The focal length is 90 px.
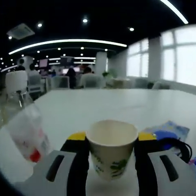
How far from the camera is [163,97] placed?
68.0 centimetres

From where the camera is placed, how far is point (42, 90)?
2381mm

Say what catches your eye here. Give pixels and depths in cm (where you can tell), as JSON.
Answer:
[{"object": "white table", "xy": [98, 104], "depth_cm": 50.2}, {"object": "clear plastic bottle", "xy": [26, 127]}, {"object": "cable coil", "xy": [177, 146]}, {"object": "white paper cup", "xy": [111, 149], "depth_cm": 7.5}]

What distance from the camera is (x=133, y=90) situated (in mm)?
984

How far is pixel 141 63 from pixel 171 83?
1722 millimetres

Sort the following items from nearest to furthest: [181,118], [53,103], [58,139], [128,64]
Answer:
[58,139] < [181,118] < [53,103] < [128,64]

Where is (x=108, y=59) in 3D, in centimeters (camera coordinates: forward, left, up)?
(575.6, -65.5, 273.2)

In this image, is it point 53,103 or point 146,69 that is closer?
point 53,103

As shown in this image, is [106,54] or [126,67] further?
[106,54]

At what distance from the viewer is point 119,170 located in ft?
0.275

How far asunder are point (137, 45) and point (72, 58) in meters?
2.969

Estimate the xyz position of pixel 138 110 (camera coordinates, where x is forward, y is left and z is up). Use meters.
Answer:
(0.409, -0.205, -0.064)

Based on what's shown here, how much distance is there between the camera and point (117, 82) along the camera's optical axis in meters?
3.371

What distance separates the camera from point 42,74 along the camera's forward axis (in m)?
2.776

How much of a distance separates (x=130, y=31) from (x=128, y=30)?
10.3 centimetres

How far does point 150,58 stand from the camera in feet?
8.441

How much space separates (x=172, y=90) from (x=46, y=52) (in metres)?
6.371

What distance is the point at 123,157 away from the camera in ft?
0.255
